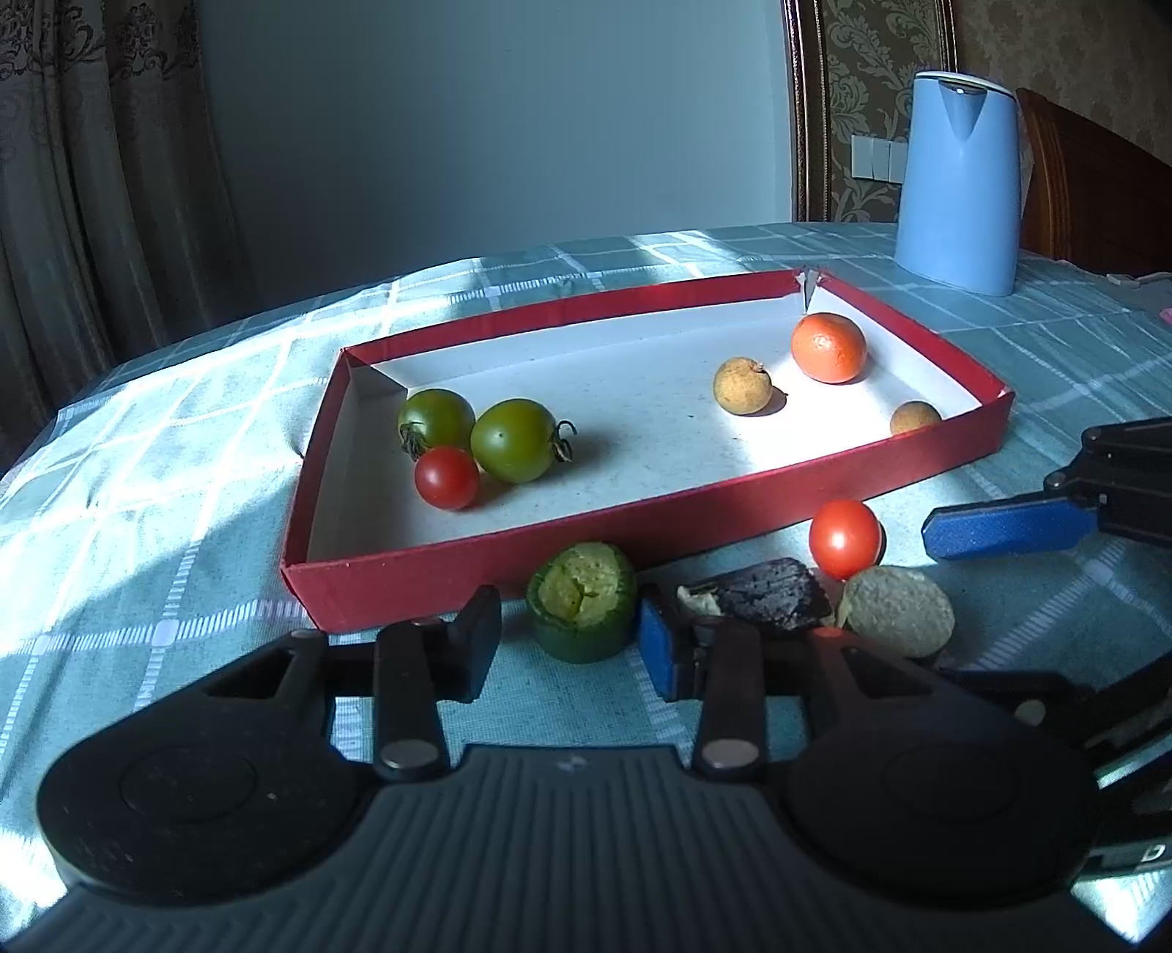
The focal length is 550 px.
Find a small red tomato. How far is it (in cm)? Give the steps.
Position in the image: (447, 477)
Edge pixels: (414, 479), (480, 479)
Apparent span = 480 − 414 = 66 px
Real span ≈ 2.6 cm
Distance = focal length × real span ÷ apparent span = 550 × 2.6 ÷ 66 = 21.7 cm
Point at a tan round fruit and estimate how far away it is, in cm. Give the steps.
Position in the image: (742, 385)
Edge pixels: (743, 357), (743, 414)
Apparent span = 414 − 357 = 57 px
Real span ≈ 2.7 cm
Distance = focal length × real span ÷ apparent span = 550 × 2.7 ÷ 57 = 26.1 cm
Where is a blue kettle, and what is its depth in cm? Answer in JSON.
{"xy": [958, 184], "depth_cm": 38.7}
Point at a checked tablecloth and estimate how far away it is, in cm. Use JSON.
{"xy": [147, 514], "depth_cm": 23.4}
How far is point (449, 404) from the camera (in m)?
0.23
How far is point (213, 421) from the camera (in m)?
0.32
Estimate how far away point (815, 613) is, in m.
0.13
